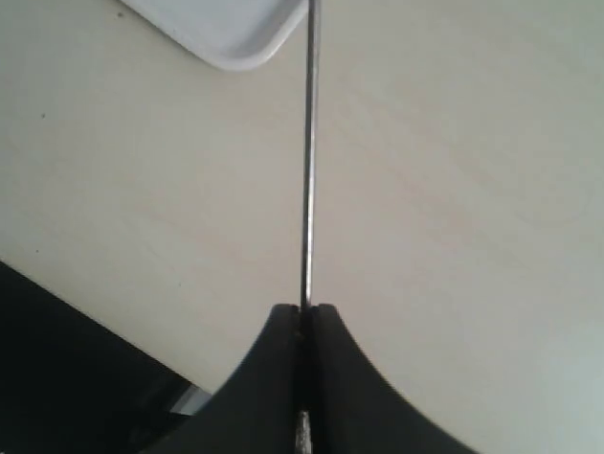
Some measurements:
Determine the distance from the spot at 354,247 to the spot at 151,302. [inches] 5.0 in
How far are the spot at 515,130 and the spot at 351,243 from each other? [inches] 4.7 in
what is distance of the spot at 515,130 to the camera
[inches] 11.3 in
